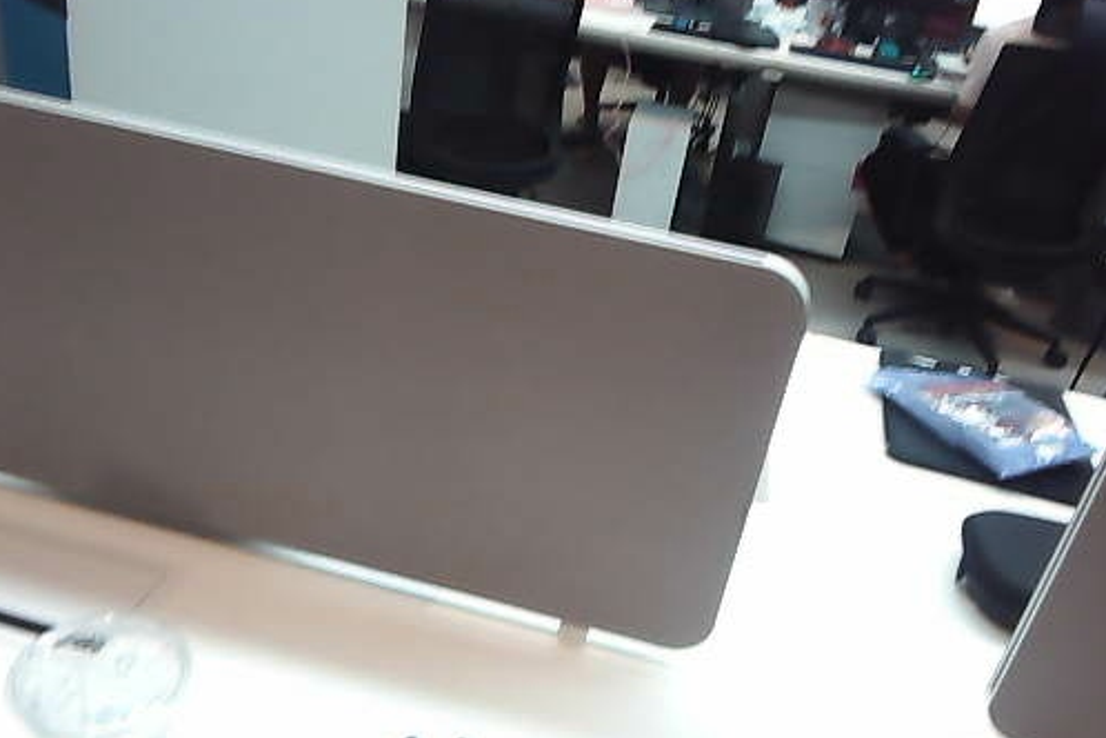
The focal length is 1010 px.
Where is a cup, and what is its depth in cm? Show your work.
Location: (94, 687)
Edges: (8, 697), (164, 732)
Size in the image = √((164 − 8)² + (732 − 697)²) = 160 px
True size ≈ 8.3 cm
Depth = focal length × true size ÷ size in the image = 1010 × 8.3 ÷ 160 = 52.4 cm
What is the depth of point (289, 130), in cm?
231.0
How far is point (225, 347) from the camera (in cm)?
73.2
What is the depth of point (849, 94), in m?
3.725
